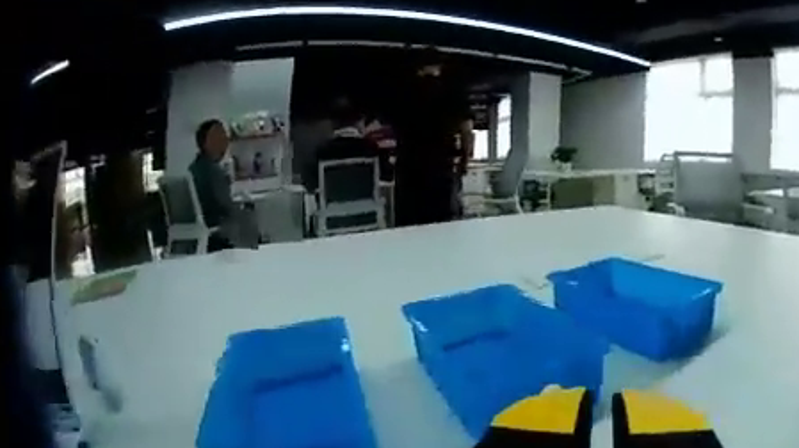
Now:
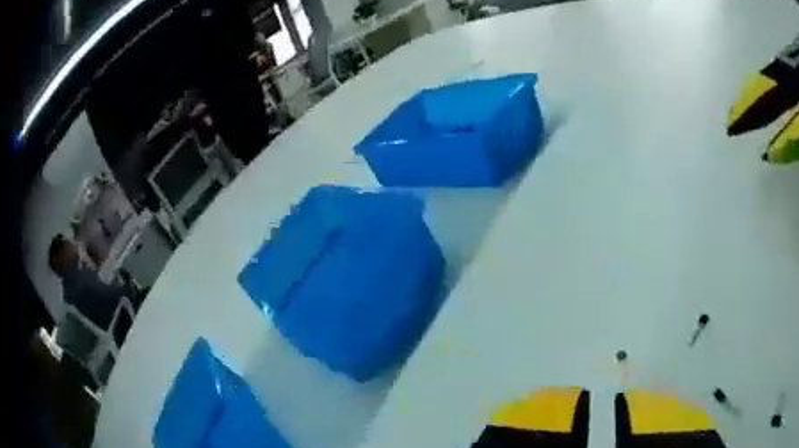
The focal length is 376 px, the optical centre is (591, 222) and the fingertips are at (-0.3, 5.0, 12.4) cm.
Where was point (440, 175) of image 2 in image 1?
[615, 332]
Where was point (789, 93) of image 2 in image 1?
out of view
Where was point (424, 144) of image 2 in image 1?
[608, 302]
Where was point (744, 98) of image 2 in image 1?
out of view
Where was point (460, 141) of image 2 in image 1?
[638, 314]
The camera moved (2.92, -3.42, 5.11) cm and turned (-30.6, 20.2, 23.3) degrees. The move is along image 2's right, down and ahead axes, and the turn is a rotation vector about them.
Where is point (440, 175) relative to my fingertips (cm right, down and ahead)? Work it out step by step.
Match in image 1: (615, 332)
Lens distortion: too large to triangulate
Estimated depth ≈ 30.9 cm
Right of the camera ≈ -13.3 cm
Down from the camera ≈ -4.2 cm
Offset = (right, down, depth) − fingertips = (-13.3, -4.2, 30.9) − (-0.3, 5.0, 12.4) = (-13.0, -9.2, 18.5) cm
Between the fingers? no
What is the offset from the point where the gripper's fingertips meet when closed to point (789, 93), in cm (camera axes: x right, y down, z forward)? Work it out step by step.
Match in image 1: out of view, so can't triangulate
Estimated depth ≈ 20.8 cm
Right of the camera ≈ 12.7 cm
Down from the camera ≈ -8.3 cm
Offset = (right, down, depth) − fingertips = (12.7, -8.3, 20.8) − (-0.3, 5.0, 12.4) = (13.0, -13.3, 8.4) cm
Between the fingers? no
